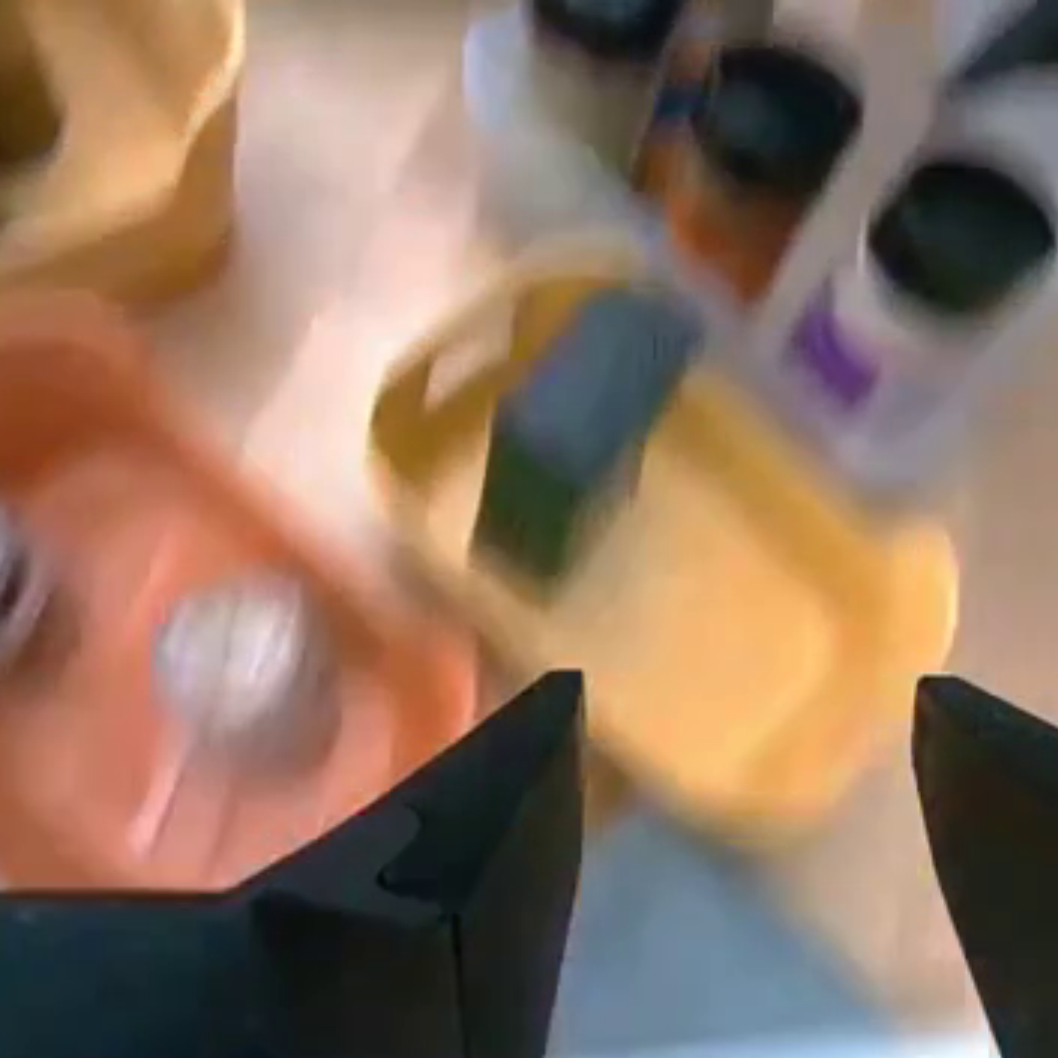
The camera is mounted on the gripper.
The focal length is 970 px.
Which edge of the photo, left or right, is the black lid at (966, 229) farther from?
left
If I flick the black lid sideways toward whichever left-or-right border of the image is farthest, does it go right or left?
left
